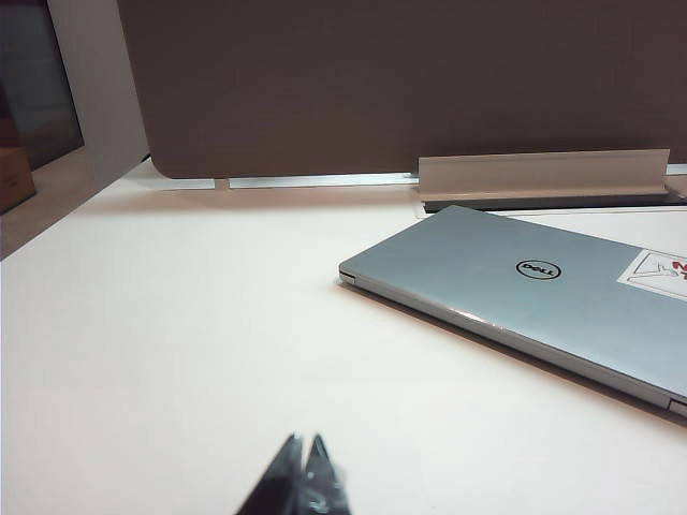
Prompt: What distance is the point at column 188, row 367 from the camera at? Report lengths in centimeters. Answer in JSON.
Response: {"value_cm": 39.2}

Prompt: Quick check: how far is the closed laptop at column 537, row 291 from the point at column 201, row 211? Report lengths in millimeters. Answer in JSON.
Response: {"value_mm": 495}

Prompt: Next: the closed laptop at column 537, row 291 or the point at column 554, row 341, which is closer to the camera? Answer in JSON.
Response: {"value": "point at column 554, row 341"}

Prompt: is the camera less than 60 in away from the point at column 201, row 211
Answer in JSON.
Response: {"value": true}

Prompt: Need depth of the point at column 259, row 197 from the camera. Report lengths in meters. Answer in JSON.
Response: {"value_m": 0.771}

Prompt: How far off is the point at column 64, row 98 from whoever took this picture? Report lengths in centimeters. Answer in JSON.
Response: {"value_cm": 424.9}

